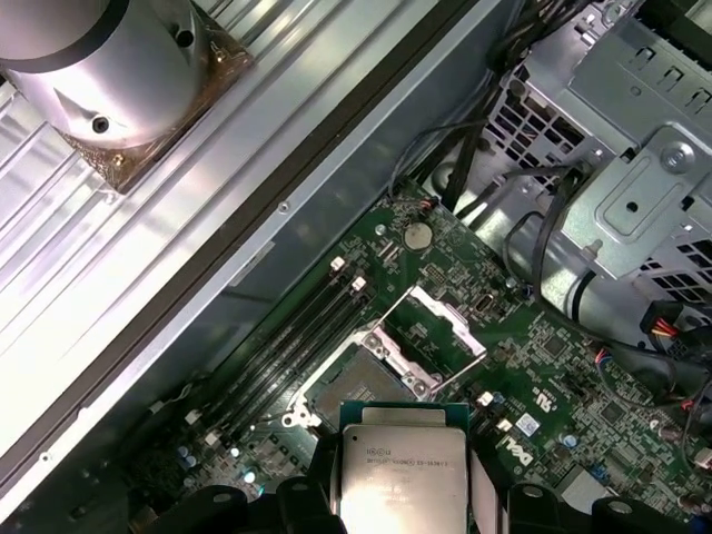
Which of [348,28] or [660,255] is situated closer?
[660,255]

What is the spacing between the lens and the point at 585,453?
29.9 centimetres

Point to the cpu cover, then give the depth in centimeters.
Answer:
[436, 336], 31.4 centimeters

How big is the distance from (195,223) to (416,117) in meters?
0.21

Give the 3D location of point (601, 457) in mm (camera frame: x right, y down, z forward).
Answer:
(169, 125, 298)

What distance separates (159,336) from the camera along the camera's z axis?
0.572 ft

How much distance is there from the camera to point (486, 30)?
23.2cm

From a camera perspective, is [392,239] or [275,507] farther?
[392,239]

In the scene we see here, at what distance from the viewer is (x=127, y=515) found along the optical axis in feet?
0.88

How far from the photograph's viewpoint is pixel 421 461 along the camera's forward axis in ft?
0.47

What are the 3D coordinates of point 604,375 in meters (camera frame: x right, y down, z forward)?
(0.174, 0.069, 0.303)

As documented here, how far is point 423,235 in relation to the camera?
31.6 cm

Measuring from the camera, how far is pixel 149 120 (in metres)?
0.34

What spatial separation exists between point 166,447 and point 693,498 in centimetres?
36.5

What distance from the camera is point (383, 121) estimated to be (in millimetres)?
179

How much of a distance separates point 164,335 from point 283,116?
24.6 cm

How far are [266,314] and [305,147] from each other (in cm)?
17.1

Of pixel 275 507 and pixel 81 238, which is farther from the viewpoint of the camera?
pixel 81 238
